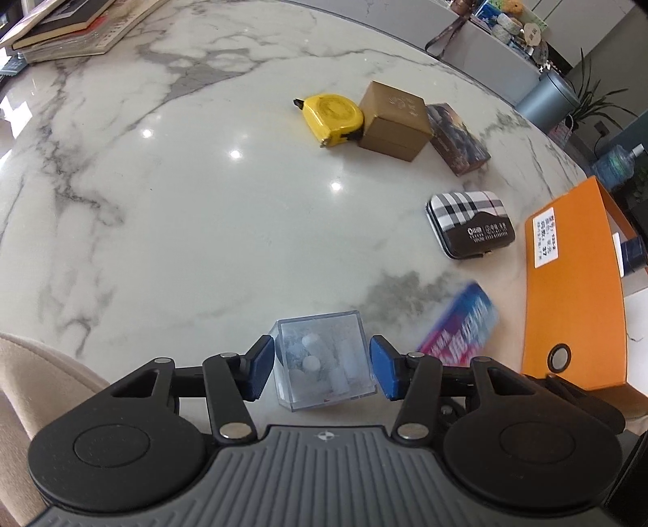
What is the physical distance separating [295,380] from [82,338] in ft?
0.476

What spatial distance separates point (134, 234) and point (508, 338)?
0.327 meters

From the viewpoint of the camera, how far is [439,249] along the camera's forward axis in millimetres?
251

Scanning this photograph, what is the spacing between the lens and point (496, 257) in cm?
27.4

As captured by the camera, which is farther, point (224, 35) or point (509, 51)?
point (509, 51)

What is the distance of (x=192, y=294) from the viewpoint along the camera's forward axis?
181 millimetres

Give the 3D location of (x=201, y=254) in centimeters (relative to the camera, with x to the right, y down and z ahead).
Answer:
(-8.3, -1.1, 19.1)

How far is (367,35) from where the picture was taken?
368 mm

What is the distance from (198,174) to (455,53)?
170.2 centimetres

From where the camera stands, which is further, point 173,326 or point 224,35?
point 224,35

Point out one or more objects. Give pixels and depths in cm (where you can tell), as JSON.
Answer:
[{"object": "clear plastic cube box", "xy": [324, 357]}, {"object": "gold box", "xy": [393, 118], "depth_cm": 23.0}, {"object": "plaid tin", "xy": [470, 223], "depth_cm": 24.6}, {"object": "dark card box", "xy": [457, 137], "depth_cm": 28.5}, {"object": "orange box", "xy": [574, 292], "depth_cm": 20.7}, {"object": "marble table", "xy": [182, 202], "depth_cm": 19.8}]

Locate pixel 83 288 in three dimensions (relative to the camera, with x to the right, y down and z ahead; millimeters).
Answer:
(-164, 12, 157)

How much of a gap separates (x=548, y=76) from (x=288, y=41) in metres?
1.618

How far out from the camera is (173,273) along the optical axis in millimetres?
181

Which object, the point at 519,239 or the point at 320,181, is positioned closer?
the point at 320,181

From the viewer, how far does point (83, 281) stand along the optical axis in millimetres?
158

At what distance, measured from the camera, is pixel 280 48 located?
29.4 cm

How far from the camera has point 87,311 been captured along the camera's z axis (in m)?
0.153
